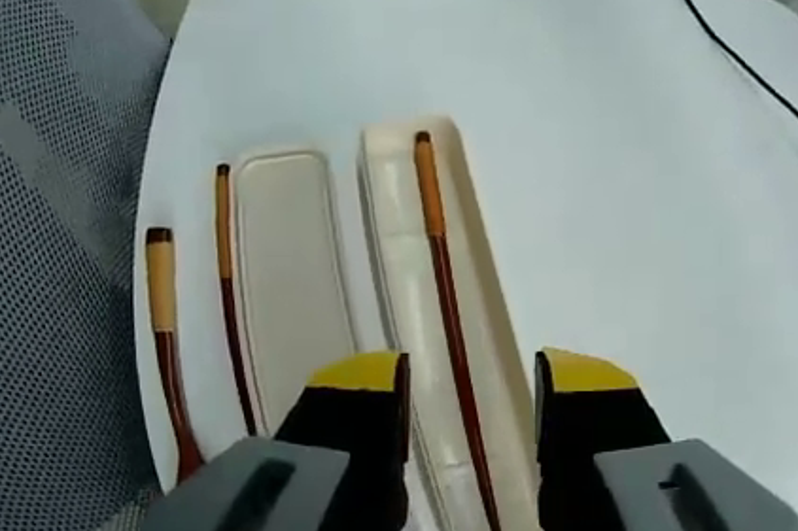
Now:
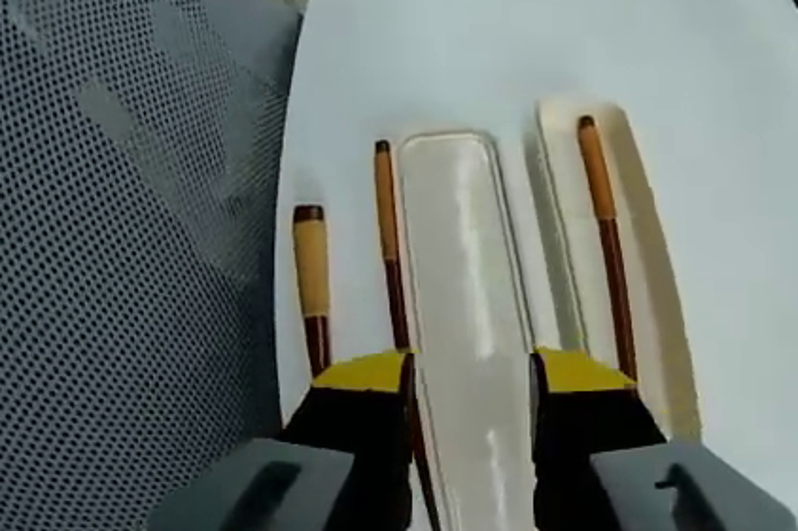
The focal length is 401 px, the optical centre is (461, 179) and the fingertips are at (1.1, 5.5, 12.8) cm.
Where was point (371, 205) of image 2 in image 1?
[211, 226]
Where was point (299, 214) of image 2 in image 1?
[151, 236]
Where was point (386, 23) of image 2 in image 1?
[246, 47]
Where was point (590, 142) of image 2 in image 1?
[425, 158]
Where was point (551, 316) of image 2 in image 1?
[377, 330]
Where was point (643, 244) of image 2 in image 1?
[476, 259]
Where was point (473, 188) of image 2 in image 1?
[307, 207]
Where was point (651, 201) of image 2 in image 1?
[480, 215]
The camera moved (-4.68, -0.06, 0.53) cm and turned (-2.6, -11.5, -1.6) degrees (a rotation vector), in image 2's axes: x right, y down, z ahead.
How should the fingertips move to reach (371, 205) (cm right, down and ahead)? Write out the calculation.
Match in image 1: (211, 226)
Lens distortion: too large to triangulate
Depth ≈ 19.8 cm
Right of the camera = (x − centre x) × depth / focal length = (371 − 461) × 19.8 / 401 = -4.4 cm
Down from the camera = (y − centre y) × depth / focal length = (205 − 179) × 19.8 / 401 = 1.3 cm
Offset = (right, down, depth) − fingertips = (-4.4, 1.3, 19.8) − (1.1, 5.5, 12.8) = (-5.5, -4.2, 7.0) cm
Would closing now pinch that exact spot? no
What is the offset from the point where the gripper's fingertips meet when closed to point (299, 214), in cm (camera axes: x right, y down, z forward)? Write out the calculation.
Match in image 1: (151, 236)
Lens distortion: too large to triangulate
Depth ≈ 18.6 cm
Right of the camera ≈ -8.0 cm
Down from the camera ≈ 1.8 cm
Offset = (right, down, depth) − fingertips = (-8.0, 1.8, 18.6) − (1.1, 5.5, 12.8) = (-9.1, -3.7, 5.8) cm
Would closing now pinch that exact spot? no
